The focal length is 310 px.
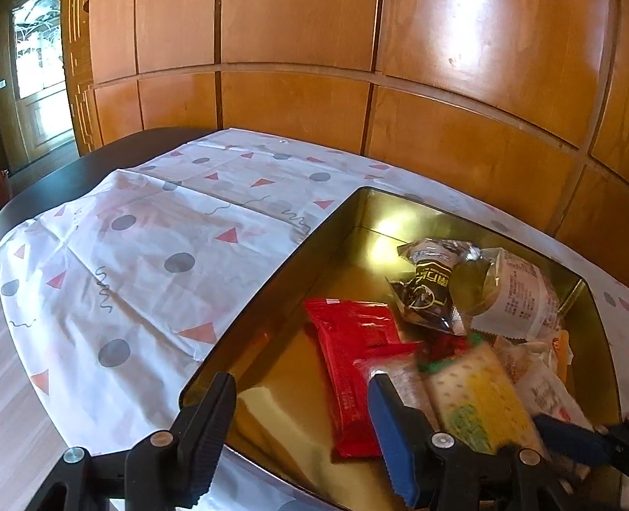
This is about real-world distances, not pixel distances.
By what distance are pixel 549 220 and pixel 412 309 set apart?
1.367 feet

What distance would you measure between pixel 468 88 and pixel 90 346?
592 millimetres

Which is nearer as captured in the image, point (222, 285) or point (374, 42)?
point (222, 285)

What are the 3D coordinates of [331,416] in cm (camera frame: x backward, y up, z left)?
(-17.2, -9.9, -1.1)

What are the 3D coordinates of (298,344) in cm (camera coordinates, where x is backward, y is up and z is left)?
(-21.4, -6.3, 1.1)

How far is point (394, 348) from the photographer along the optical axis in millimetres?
182

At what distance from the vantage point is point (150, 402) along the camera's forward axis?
16.5 centimetres

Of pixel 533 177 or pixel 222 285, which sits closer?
pixel 222 285

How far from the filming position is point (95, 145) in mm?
1079

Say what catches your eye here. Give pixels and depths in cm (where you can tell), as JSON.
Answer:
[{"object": "dark pack", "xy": [429, 289], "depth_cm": 22.4}, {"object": "wood panel wall", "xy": [404, 72], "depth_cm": 44.9}, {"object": "clear-wrapped bun", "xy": [515, 294]}, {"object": "red pack", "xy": [349, 349], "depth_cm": 18.4}, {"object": "white tablecloth", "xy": [142, 248], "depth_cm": 28.5}, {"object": "gold tin", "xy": [248, 314], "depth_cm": 17.6}]

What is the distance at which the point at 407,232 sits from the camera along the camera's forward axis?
1.050 ft

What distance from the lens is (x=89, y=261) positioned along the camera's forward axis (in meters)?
0.262

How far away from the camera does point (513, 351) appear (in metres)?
0.173

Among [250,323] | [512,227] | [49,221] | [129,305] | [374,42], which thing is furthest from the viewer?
[374,42]

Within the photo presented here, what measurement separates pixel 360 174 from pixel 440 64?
0.246 m

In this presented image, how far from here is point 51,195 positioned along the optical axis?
0.414 meters

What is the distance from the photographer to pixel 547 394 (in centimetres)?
14.3

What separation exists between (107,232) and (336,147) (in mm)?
448
